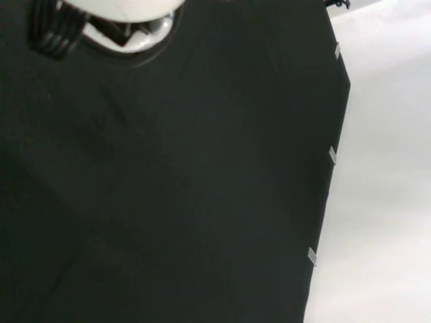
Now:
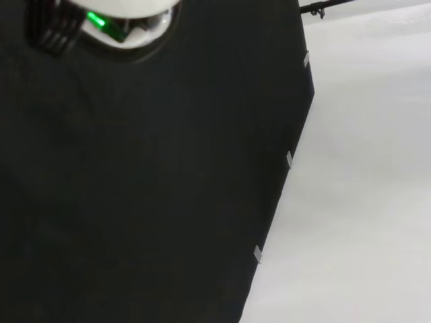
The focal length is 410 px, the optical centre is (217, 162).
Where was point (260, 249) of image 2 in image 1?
[314, 251]
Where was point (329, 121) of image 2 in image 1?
[370, 111]
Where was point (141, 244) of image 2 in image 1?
[191, 255]
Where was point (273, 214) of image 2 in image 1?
[323, 214]
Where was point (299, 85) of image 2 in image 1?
[333, 78]
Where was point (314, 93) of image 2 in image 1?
[350, 85]
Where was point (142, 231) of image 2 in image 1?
[191, 241]
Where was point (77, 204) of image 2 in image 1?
[123, 219]
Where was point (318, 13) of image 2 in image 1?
[343, 4]
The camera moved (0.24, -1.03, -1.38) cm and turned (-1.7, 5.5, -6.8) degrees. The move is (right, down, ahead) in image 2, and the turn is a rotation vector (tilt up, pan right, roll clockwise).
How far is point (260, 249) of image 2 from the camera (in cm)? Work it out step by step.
Match in image 1: (314, 251)
Lens distortion: small
Corrected for the turn = (314, 251) rotated by (1.7, -5.5, 6.8) degrees = (263, 245)
Parallax in y = 245 − 249 = -4 px, too small to triangulate
Estimated depth ≈ 82.6 cm
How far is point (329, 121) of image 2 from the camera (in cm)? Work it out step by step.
Match in image 1: (370, 111)
Lens distortion: small
Corrected for the turn = (370, 111) rotated by (1.7, -5.5, 6.8) degrees = (333, 116)
Parallax in y = 116 − 121 = -5 px, too small to triangulate
Estimated depth ≈ 101.8 cm
